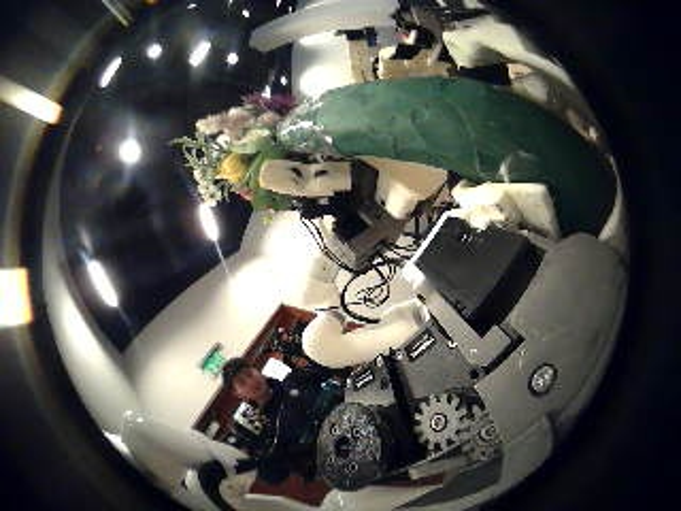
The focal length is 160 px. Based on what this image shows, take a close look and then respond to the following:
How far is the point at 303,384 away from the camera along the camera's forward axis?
678 millimetres

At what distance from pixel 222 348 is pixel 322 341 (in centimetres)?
170.4

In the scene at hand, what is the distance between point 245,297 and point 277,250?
0.943 metres

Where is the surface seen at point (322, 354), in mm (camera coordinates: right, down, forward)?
(-30, 253, 359)

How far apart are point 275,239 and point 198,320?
1.755 metres

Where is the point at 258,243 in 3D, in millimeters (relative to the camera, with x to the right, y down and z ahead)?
(-1442, -148, 2931)

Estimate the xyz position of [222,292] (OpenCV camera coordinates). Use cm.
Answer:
(-167.1, 61.5, 209.2)

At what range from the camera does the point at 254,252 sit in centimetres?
290.4

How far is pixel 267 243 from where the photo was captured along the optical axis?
2.828 meters

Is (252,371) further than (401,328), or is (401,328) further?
(252,371)

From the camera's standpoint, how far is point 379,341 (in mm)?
363

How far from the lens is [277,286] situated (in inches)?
87.08

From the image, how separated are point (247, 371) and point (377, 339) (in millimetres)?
728

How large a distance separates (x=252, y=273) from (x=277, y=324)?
3.546ft

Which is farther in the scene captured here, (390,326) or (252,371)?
(252,371)

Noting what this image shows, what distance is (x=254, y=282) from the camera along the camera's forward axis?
230.5 centimetres

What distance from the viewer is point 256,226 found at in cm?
313.8

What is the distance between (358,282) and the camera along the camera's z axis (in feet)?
6.887

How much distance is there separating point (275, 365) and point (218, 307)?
114.6cm

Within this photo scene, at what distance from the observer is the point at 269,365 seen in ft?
4.469
